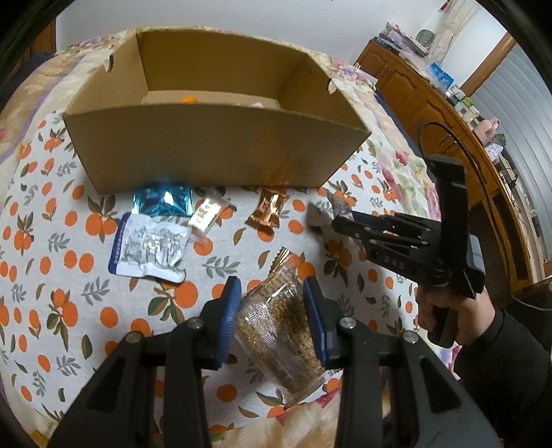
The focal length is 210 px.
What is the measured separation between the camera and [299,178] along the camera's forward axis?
27.4 cm

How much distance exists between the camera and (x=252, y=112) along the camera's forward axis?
153 millimetres

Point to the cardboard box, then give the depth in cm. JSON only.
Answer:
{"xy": [213, 148], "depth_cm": 18.4}

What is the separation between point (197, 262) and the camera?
20.7cm

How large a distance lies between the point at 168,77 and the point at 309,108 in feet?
0.841

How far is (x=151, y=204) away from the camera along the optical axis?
20.1 cm

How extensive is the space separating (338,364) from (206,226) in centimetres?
18.2

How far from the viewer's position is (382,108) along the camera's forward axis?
732 millimetres

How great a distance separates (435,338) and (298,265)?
20.3cm

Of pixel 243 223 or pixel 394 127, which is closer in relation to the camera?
pixel 243 223

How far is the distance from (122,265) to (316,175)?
0.257 meters

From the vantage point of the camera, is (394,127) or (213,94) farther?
(394,127)

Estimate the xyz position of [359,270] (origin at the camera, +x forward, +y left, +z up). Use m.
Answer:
(0.280, -0.122, -0.058)

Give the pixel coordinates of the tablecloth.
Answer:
(51, 241)

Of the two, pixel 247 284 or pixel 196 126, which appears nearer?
pixel 196 126

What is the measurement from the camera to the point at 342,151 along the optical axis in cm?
23.2

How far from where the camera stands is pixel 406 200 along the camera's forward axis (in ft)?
1.408

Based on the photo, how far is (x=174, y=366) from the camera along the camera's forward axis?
5.3 cm

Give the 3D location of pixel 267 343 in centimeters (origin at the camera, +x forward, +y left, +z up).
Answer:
(11.1, 0.4, -6.7)
